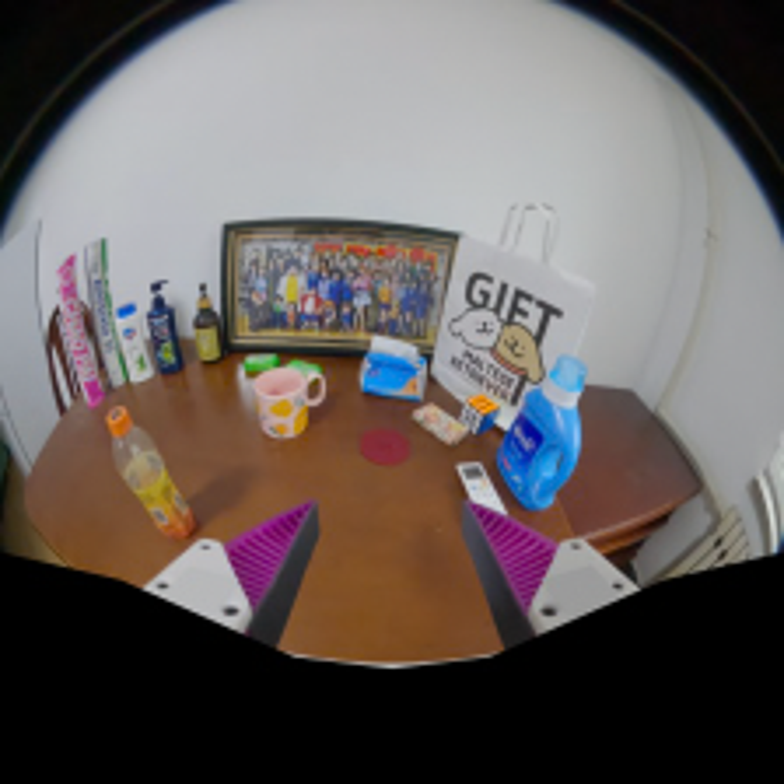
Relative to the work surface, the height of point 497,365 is 4.9 inches.
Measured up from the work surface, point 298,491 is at 0.0 inches.
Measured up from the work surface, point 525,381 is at 5.0 inches.
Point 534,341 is 8.2 inches above the work surface.
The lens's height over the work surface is 15.4 inches.
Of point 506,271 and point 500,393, point 500,393 is lower.
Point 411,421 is 0.0 inches above the work surface.
